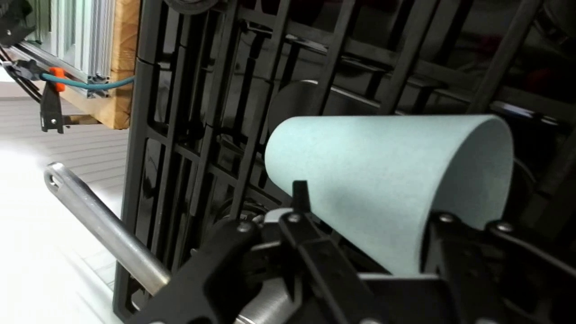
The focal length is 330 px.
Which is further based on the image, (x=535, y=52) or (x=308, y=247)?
(x=535, y=52)

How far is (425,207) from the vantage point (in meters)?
0.131

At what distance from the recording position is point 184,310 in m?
0.082

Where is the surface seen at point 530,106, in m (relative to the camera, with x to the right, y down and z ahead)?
(0.136, -0.032, 0.186)

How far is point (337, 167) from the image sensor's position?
17.2cm

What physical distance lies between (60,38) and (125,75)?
130 mm

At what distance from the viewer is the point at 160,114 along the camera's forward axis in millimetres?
370

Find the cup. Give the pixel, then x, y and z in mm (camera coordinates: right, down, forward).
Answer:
(360, 166), at (34, 1, 161)

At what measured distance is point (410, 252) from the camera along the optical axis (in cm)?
13.6

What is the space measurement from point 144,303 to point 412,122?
1.504 ft

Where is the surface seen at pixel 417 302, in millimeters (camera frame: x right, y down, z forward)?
(33, 36, 86)

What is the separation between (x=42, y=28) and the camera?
0.564 meters

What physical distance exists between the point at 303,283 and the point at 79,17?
585 mm

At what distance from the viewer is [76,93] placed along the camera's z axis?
1.884 ft

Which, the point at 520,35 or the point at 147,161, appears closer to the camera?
the point at 520,35

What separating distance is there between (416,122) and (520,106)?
8.1 centimetres

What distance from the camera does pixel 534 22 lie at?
18.6 centimetres

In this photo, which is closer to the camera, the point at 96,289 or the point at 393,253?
the point at 393,253
